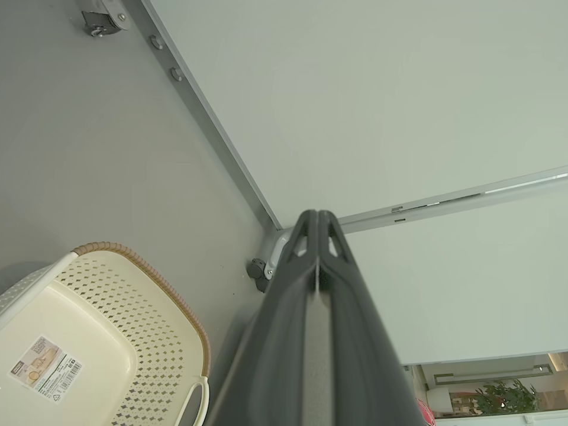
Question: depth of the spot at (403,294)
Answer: ~114.4cm

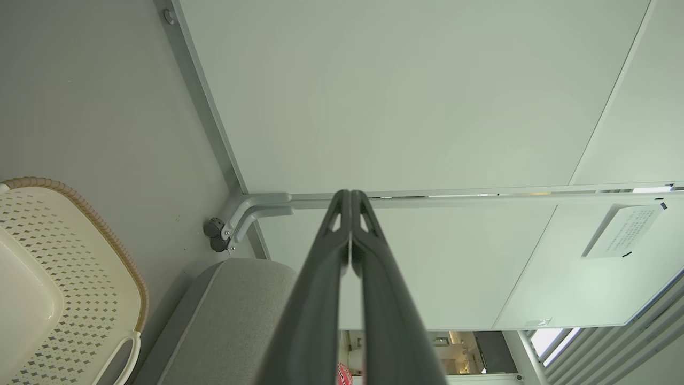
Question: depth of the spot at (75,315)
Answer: ~40.3cm

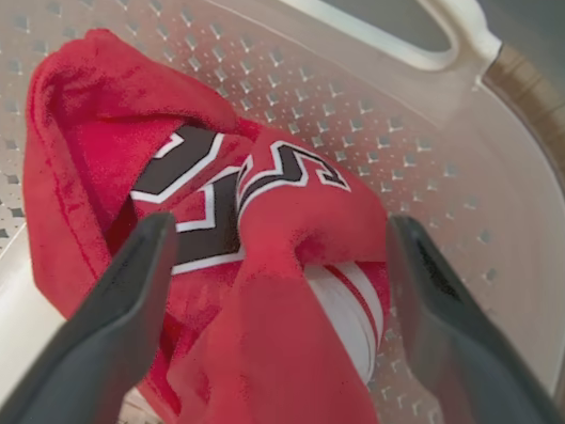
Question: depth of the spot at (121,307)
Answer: ~8.2cm

